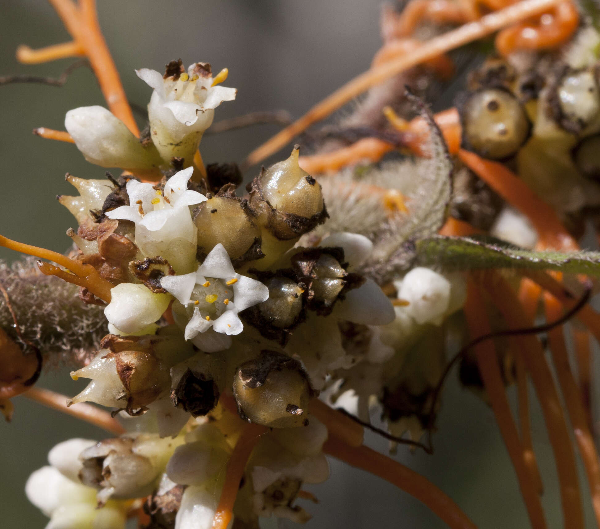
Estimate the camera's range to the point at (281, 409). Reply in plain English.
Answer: That's 32 mm.
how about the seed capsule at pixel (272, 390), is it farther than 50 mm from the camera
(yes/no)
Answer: no
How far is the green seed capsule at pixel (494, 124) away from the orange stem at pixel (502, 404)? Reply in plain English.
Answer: Straight line: 13 mm.
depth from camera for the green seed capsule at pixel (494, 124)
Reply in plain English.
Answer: Estimated at 44 mm.
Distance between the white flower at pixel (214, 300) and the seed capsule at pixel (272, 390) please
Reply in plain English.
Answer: Roughly 4 mm in a straight line.
